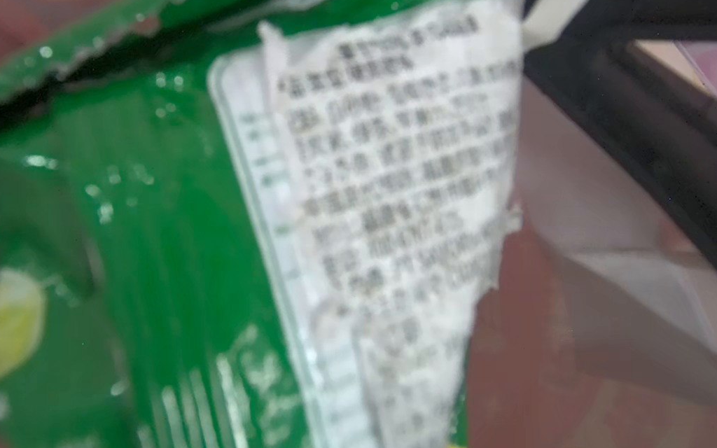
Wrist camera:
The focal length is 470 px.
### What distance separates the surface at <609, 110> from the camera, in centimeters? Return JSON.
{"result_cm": 8.1}

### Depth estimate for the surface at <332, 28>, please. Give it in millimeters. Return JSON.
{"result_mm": 54}

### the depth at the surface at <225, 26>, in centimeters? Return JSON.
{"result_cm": 5.1}

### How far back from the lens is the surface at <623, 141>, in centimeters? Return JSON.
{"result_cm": 8.2}

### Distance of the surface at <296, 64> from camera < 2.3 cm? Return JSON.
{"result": false}

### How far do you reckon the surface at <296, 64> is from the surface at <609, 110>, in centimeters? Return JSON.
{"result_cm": 5.6}

